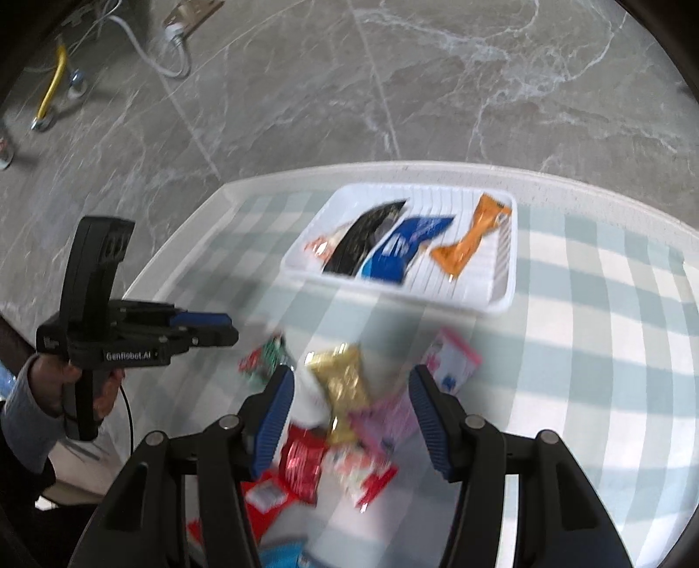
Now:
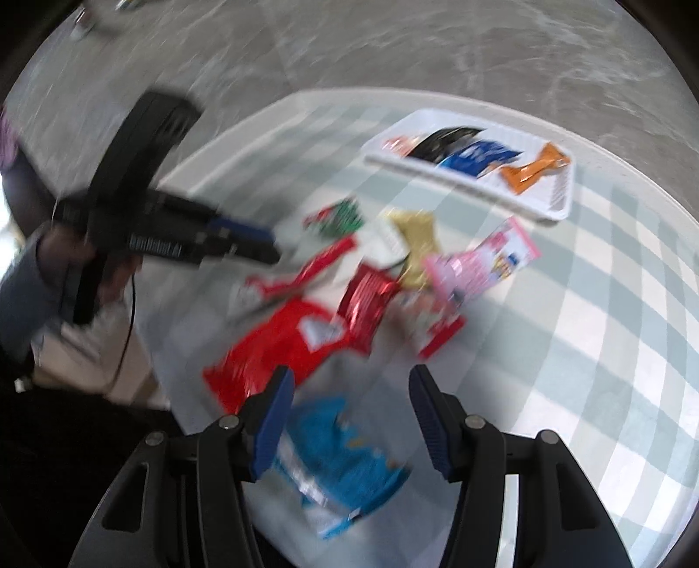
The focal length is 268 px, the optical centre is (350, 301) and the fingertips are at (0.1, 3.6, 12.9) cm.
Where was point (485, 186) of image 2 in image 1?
[413, 288]
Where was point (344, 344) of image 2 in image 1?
[290, 502]
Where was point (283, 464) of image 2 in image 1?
out of view
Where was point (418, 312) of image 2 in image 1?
[349, 469]
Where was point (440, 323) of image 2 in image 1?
[371, 476]
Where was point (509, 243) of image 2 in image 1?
[441, 365]
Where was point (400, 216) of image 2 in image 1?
[321, 364]
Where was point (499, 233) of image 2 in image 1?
[429, 356]
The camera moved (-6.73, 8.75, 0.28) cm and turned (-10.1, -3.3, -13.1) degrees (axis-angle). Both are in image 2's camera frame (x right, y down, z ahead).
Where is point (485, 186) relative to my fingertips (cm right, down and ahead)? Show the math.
Same point in image 1: (413, 288)
Lens distortion: too large to triangulate
Depth by eye ≈ 24.1 cm
Right of the camera ≈ 14.4 cm
Down from the camera ≈ -12.4 cm
From the fingertips = (right, down, depth) - fingertips = (14.4, -12.4, 24.1) - (0.1, 3.6, 12.9) = (14.3, -16.0, 11.2) cm
If I closed now, would that point be between the fingertips? no
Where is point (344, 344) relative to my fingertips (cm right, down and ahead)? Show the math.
Same point in image 1: (290, 502)
Lens distortion: too large to triangulate
Depth by eye ≈ 19.4 cm
Right of the camera = (x - centre x) × depth / focal length = (344 - 350) × 19.4 / 268 = -0.4 cm
Down from the camera = (y - centre y) × depth / focal length = (344 - 301) × 19.4 / 268 = 3.1 cm
From the fingertips = (right, down, depth) - fingertips = (-0.4, 3.1, 19.4) - (0.1, 3.6, 12.9) = (-0.5, -0.5, 6.5) cm
If I closed now, would that point be between the fingertips? no
